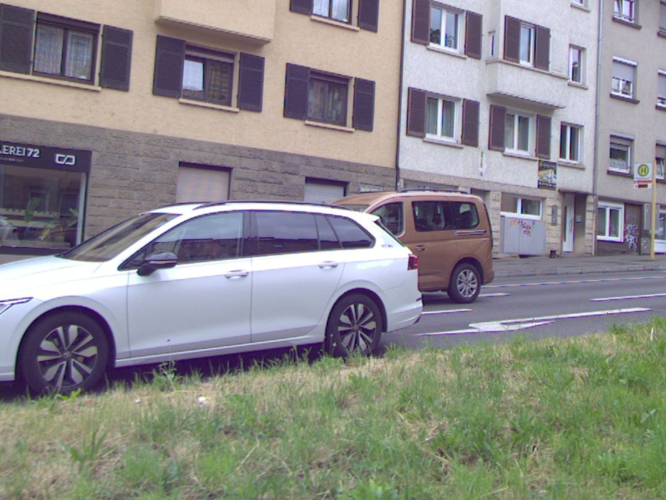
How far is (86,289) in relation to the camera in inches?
205

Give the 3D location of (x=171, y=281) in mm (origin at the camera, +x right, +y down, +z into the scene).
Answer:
(-1281, 237, 5574)

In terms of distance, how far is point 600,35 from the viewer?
28.3 m

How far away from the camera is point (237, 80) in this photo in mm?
19289

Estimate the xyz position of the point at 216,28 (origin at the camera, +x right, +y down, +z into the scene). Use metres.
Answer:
(-3.17, -5.74, 18.59)

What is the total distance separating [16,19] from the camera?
1577 cm

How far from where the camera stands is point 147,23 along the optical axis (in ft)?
58.1

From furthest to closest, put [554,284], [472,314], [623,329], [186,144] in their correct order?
[186,144], [554,284], [472,314], [623,329]

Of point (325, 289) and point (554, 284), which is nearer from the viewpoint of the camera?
point (325, 289)

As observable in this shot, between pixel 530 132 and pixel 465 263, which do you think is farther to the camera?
pixel 530 132

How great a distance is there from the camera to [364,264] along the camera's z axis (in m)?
6.76

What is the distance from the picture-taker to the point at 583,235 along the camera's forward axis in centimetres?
2804

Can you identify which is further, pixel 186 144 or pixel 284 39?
pixel 284 39

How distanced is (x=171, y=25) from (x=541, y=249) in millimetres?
15704

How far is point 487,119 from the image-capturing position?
24885 mm

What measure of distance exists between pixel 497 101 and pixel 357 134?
6364 mm

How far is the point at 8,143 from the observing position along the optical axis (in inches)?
624

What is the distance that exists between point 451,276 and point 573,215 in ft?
58.1

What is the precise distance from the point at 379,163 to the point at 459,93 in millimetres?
4292

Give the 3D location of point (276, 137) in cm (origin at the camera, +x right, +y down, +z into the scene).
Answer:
(-164, -308, 1996)

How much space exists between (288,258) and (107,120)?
41.0 feet

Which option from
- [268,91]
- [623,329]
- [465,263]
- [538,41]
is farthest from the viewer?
[538,41]

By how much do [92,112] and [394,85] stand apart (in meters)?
9.77
